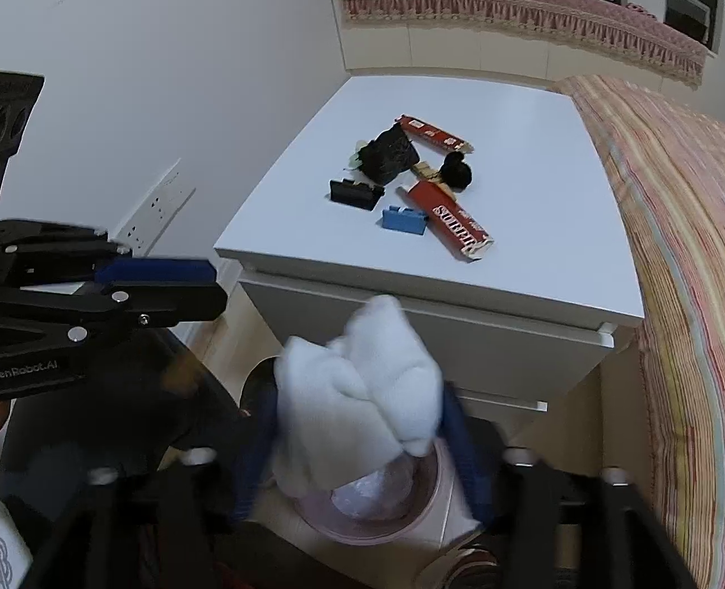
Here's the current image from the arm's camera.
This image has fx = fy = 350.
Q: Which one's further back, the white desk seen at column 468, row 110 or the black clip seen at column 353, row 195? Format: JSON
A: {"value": "white desk"}
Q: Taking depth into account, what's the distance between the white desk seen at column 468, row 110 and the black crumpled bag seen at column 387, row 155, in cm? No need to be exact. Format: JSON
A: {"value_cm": 18}
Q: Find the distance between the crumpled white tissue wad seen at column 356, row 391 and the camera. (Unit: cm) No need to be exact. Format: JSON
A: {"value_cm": 10}
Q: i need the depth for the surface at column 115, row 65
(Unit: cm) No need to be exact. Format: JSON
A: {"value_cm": 41}
